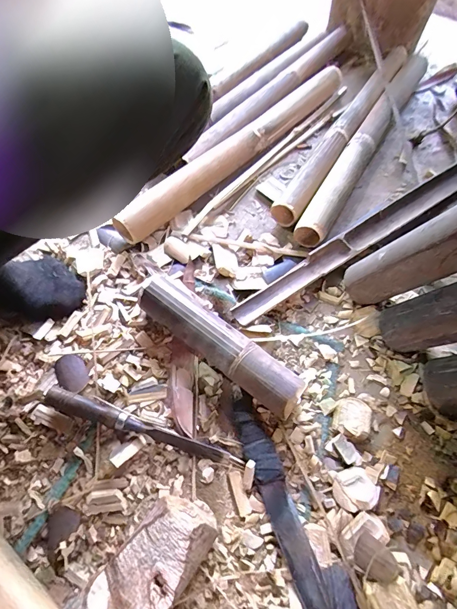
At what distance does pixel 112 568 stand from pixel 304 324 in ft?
1.246

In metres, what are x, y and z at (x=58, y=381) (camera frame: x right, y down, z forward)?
(-0.233, 0.106, 0.504)

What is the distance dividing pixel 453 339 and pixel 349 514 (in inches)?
9.56

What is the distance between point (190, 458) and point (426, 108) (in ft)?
2.896

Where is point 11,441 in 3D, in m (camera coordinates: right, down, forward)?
(-0.276, 0.175, 0.469)

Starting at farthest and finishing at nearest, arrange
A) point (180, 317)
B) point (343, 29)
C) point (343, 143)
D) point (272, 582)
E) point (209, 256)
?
point (343, 29) → point (343, 143) → point (209, 256) → point (180, 317) → point (272, 582)

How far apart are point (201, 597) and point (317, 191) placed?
588 mm

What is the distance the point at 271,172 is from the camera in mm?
725

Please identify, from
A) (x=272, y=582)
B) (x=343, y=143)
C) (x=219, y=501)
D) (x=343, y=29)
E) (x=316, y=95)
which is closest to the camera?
(x=272, y=582)

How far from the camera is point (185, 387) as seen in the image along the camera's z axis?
49.8 centimetres

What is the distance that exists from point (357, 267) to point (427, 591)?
1.306 ft

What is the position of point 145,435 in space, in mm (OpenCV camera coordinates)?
(-106, 168, 471)

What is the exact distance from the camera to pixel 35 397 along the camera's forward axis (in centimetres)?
49.2

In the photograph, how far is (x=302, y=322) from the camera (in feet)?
1.832

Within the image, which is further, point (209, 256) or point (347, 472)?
point (209, 256)

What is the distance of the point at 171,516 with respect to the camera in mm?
383

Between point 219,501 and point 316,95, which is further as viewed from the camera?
point 316,95

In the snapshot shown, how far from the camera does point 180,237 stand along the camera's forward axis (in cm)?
62.8

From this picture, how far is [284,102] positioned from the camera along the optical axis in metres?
0.759

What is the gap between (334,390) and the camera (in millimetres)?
501

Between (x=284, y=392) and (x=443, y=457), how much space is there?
21.9 centimetres

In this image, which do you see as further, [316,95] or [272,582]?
[316,95]

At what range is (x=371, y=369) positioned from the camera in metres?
0.521
